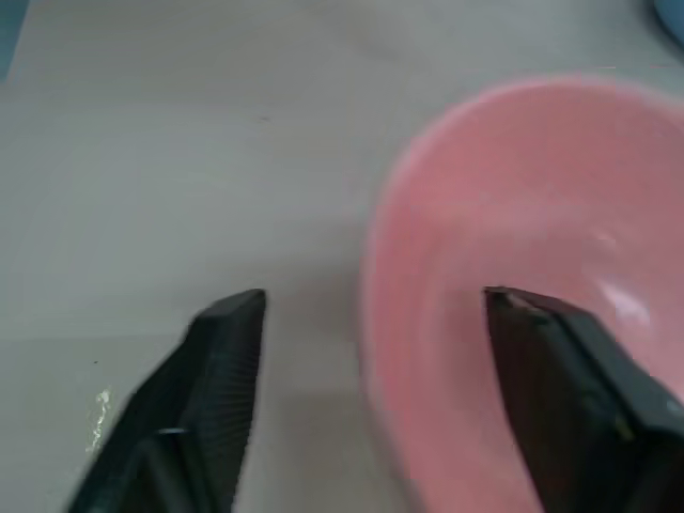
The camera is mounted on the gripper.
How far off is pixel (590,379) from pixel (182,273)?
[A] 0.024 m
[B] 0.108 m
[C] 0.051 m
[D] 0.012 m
B
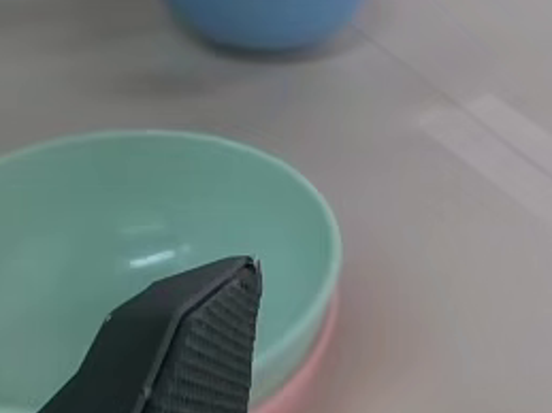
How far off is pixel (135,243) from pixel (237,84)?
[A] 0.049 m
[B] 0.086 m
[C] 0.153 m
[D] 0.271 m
C
